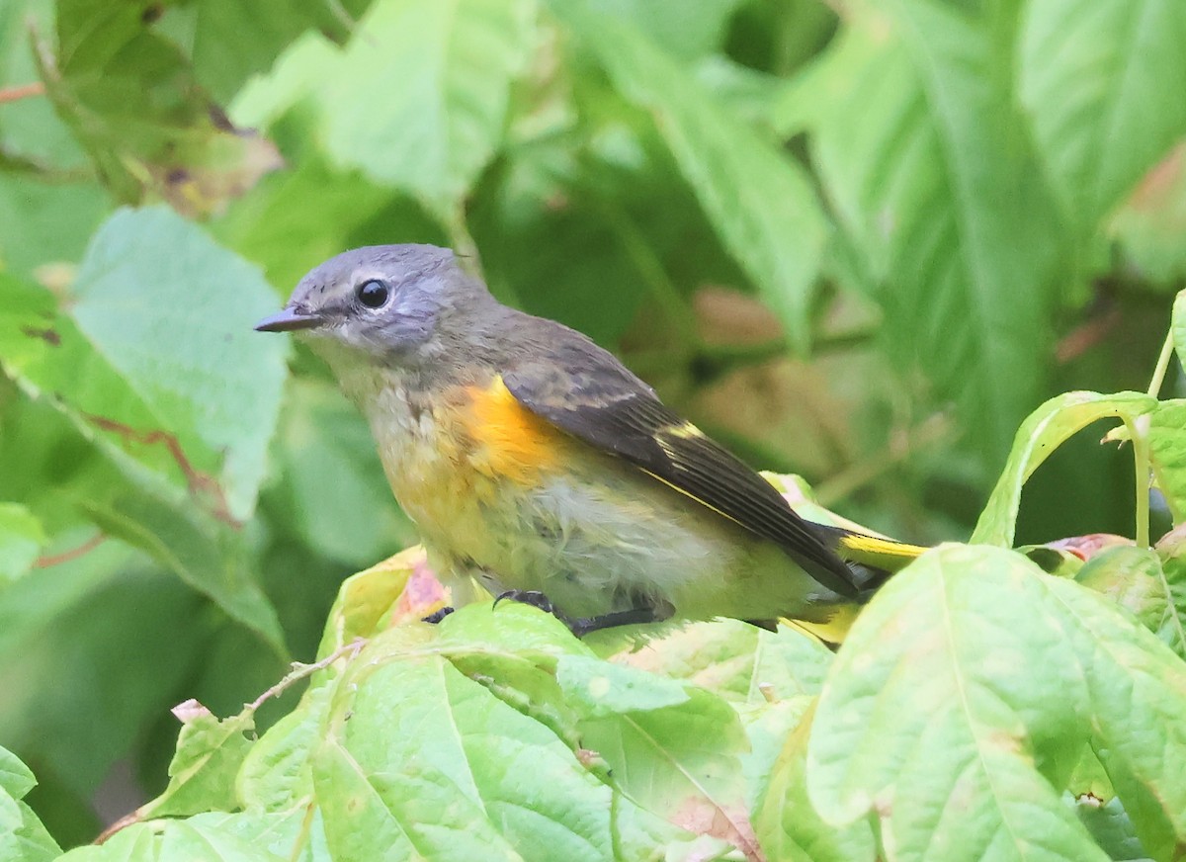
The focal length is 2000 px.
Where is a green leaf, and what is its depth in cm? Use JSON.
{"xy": [188, 338], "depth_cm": 30.7}
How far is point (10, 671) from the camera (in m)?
0.414
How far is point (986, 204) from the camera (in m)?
0.396
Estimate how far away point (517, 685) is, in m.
0.231
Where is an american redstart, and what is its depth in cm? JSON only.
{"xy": [559, 459], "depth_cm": 30.8}
